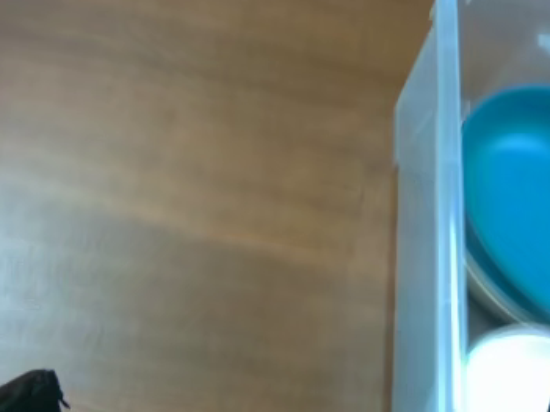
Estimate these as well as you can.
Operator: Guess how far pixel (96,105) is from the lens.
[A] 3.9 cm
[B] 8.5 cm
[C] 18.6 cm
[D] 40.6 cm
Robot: [D] 40.6 cm
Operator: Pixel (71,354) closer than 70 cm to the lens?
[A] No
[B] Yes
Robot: [B] Yes
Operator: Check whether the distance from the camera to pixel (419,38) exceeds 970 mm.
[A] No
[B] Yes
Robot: [A] No
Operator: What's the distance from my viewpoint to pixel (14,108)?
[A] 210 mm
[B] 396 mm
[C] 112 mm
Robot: [B] 396 mm
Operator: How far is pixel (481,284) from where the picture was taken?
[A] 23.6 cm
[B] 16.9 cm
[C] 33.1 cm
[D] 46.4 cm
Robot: [C] 33.1 cm
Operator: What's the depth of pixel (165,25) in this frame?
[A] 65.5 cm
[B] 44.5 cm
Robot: [B] 44.5 cm
